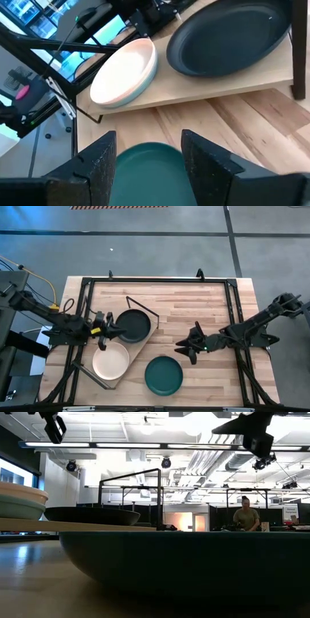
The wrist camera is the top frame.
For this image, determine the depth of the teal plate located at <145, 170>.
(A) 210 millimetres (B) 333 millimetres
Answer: B
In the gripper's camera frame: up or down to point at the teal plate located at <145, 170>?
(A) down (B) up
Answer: A
